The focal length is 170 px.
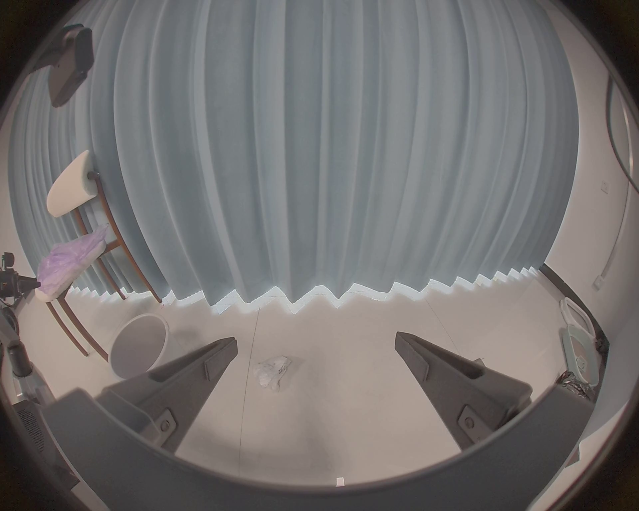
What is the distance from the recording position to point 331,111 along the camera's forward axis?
406 millimetres

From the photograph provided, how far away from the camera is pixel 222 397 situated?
408 mm

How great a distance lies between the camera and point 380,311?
706 mm

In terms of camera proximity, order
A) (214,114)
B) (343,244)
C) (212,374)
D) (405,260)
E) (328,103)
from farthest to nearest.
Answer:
(405,260)
(343,244)
(328,103)
(214,114)
(212,374)

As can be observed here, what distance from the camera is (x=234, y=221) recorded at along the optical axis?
0.517 metres

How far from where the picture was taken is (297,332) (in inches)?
24.91

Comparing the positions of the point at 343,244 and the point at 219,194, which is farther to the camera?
the point at 343,244

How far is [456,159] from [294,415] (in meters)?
0.963

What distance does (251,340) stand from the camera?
0.595 m

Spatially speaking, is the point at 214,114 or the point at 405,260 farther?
the point at 405,260

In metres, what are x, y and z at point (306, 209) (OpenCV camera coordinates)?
(-0.042, -0.155, 0.555)

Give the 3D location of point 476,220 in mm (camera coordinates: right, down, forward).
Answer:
(671, -155, 571)

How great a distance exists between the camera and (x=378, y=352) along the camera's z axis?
557 millimetres

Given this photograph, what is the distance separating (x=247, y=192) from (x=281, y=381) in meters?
0.618

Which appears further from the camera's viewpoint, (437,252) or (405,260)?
(405,260)

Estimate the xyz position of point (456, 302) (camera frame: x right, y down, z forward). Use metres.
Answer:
(0.681, 0.228, 0.702)

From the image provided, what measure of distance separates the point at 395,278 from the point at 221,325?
0.779m

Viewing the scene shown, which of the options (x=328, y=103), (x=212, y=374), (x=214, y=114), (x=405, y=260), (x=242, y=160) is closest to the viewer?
(x=212, y=374)

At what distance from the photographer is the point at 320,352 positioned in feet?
1.853

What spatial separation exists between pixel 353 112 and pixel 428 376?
54.1cm

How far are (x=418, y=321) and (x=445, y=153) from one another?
65.4cm

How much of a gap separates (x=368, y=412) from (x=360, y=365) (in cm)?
15.6

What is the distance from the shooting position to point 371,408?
40.0cm
